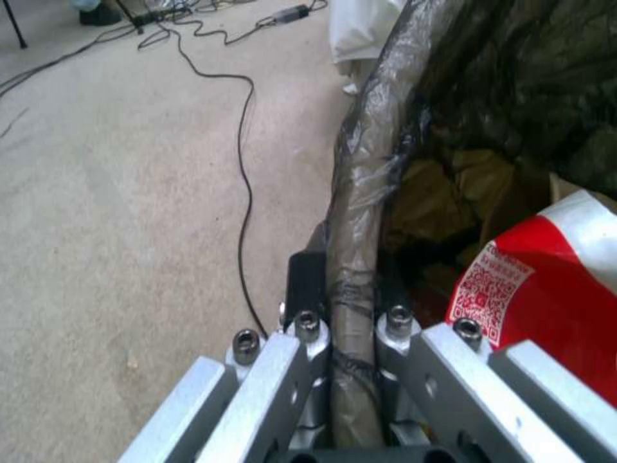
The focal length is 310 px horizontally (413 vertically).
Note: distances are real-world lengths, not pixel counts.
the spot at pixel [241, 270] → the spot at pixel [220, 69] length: 0.821 m
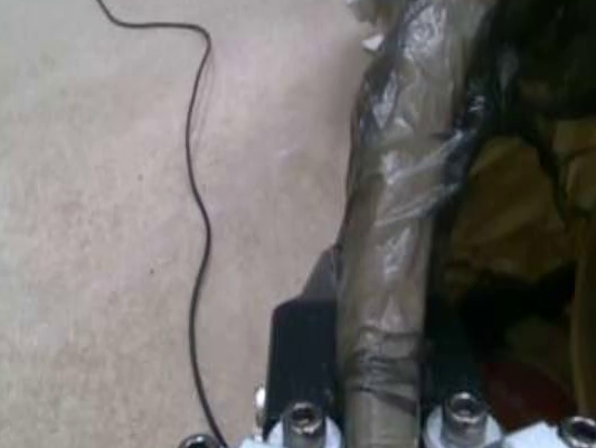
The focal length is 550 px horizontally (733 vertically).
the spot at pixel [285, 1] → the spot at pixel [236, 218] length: 0.580 m
